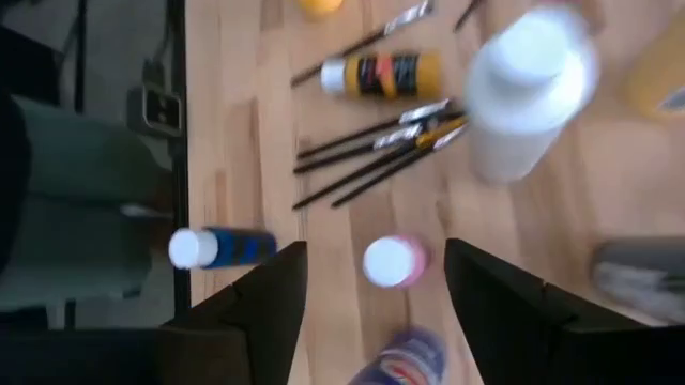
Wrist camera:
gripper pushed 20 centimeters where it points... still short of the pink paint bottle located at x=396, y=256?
no

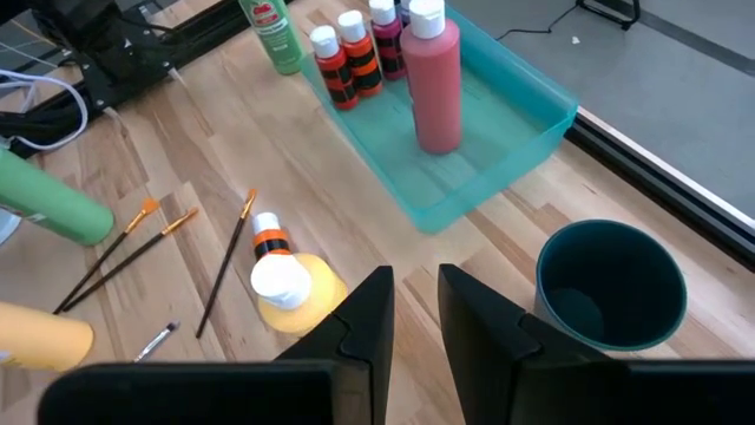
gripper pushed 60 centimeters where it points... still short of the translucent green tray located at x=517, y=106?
no

